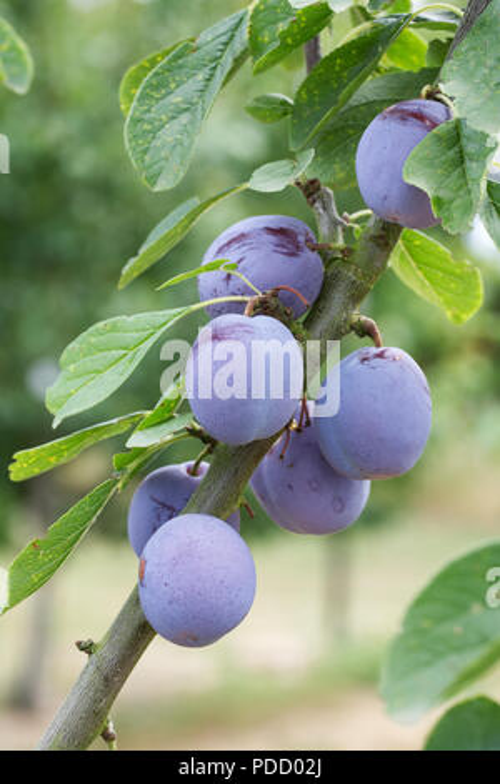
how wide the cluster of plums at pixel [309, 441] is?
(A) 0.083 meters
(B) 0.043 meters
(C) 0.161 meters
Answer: (A) 0.083 meters
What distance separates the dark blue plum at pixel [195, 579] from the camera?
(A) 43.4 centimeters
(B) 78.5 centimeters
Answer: (A) 43.4 centimeters
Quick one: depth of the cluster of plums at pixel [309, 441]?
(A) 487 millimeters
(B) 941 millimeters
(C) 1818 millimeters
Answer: (A) 487 millimeters
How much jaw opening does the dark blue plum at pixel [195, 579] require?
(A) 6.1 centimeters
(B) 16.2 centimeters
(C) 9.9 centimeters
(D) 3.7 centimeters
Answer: (D) 3.7 centimeters
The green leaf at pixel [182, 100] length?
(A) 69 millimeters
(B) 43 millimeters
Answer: (A) 69 millimeters
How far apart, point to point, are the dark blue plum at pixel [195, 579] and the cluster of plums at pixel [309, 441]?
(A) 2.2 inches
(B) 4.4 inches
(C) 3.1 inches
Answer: (C) 3.1 inches
